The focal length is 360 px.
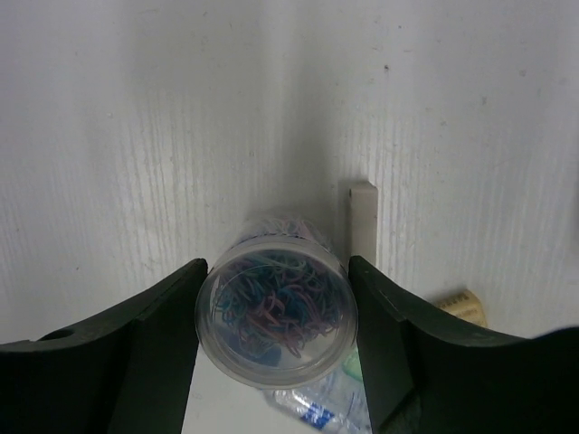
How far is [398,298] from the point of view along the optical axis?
97 millimetres

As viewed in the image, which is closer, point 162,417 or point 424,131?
point 162,417

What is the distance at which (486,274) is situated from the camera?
189mm

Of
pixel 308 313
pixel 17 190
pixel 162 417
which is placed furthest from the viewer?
pixel 17 190

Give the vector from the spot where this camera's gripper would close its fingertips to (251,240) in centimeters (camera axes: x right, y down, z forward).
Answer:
(-0.9, -1.2, -2.1)

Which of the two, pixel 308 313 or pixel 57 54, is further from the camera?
pixel 57 54

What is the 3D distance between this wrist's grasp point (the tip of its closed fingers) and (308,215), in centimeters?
4.2

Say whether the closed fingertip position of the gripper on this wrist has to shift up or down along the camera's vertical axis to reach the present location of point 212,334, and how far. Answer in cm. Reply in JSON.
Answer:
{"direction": "down", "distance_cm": 2.1}

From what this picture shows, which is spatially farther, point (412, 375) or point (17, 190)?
point (17, 190)

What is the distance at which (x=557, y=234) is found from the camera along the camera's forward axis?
18.2 centimetres

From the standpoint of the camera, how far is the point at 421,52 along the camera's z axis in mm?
161

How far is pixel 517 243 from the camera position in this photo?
184 mm

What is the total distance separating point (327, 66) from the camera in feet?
0.537

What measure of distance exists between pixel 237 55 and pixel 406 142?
0.089 metres

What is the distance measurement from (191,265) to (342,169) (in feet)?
0.281

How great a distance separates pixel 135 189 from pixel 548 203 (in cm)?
20.9

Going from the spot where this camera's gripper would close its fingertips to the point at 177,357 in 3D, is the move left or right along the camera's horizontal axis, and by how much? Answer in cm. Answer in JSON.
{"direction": "left", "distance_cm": 3.0}

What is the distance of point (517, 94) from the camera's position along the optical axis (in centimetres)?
16.5

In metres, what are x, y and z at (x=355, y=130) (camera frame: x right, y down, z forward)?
(0.031, -0.042, 0.171)

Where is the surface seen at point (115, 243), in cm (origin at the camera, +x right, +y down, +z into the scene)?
(-9.3, 1.3, 18.8)

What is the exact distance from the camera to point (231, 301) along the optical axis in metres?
0.125

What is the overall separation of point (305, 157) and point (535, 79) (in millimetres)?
112

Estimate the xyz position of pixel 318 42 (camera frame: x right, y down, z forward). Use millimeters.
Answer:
(12, -80, 161)

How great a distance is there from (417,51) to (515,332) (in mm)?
159

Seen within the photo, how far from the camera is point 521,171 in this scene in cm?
17.4

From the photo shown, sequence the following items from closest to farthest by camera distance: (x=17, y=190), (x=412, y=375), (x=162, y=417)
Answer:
(x=412, y=375) < (x=162, y=417) < (x=17, y=190)

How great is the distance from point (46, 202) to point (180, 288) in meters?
0.120
